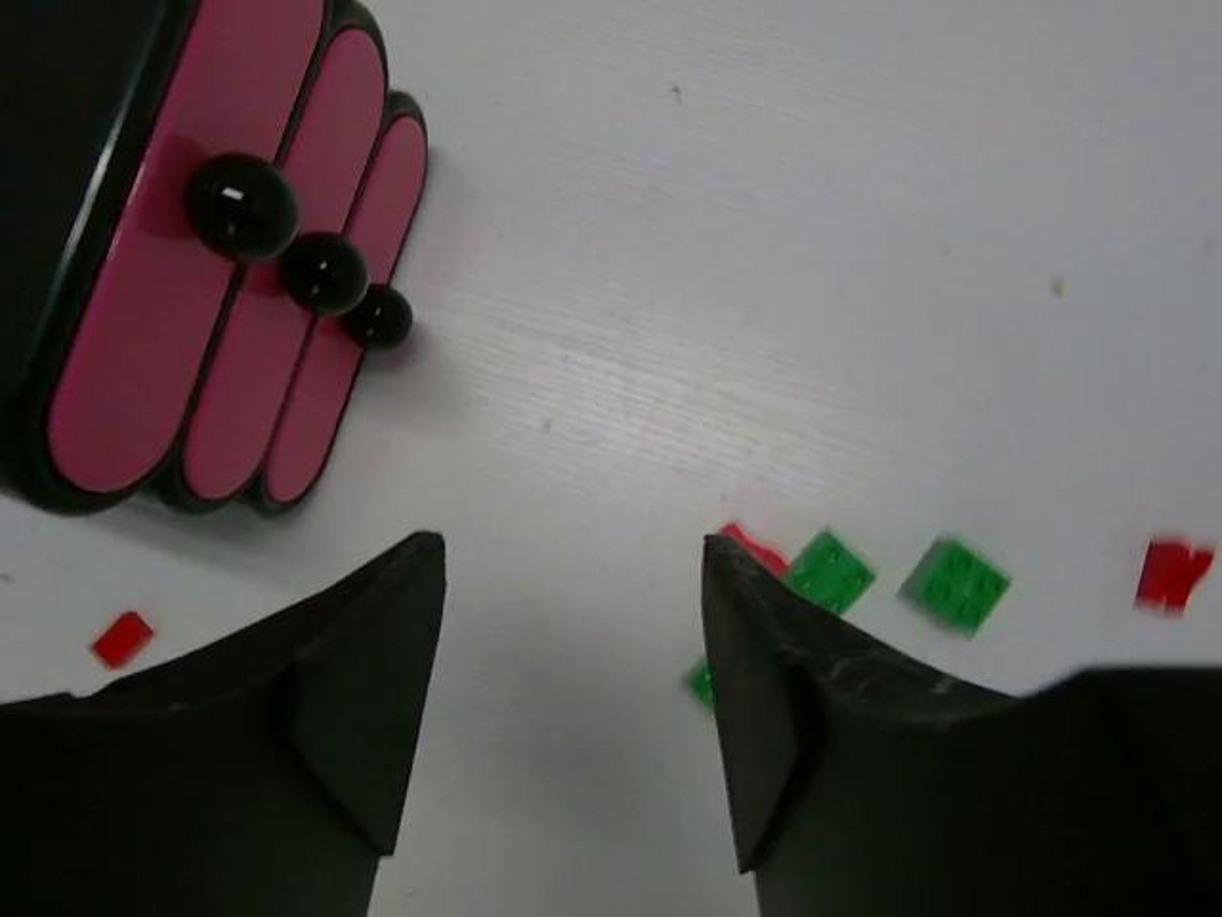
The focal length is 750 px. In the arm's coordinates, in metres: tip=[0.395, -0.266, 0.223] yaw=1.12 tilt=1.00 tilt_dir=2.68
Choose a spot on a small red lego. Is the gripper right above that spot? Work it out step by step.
Small red lego: at (1177, 564)
Spot straight below the gripper: (583, 552)
Gap right in the image ≈ 0.266 m
Gap up in the image ≈ -0.006 m
Image right, in the arm's axes = (cos(yaw), sin(yaw)) = (cos(1.12), sin(1.12)) = (0.436, 0.900)
Image up, in the arm's axes = (-sin(yaw), cos(yaw)) = (-0.900, 0.436)
Move = gap right × image right + gap up × image up = 0.266 × (0.436, 0.900) + (-0.006) × (-0.900, 0.436) = (0.121, 0.237) m
Goal = tip + move = (0.395, -0.266) + (0.121, 0.237) = (0.516, -0.029) m
Distance to move = √(0.121² + 0.237²) = 0.266 m
Lined up (within 0.02 m)? 0.266 ≥ 0.02, so no
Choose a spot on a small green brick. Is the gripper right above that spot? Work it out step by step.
Small green brick: at (829, 577)
Spot straight below the gripper: (583, 552)
Gap right in the image ≈ 0.111 m
Gap up in the image ≈ -0.012 m
Image right, in the arm's axes = (cos(yaw), sin(yaw)) = (cos(1.12), sin(1.12)) = (0.436, 0.900)
Image up, in the arm's axes = (-sin(yaw), cos(yaw)) = (-0.900, 0.436)
Move = gap right × image right + gap up × image up = 0.111 × (0.436, 0.900) + (-0.012) × (-0.900, 0.436) = (0.059, 0.095) m
Goal = tip + move = (0.395, -0.266) + (0.059, 0.095) = (0.454, -0.171) m
Distance to move = √(0.059² + 0.095²) = 0.112 m
Lined up (within 0.02 m)? 0.112 ≥ 0.02, so no
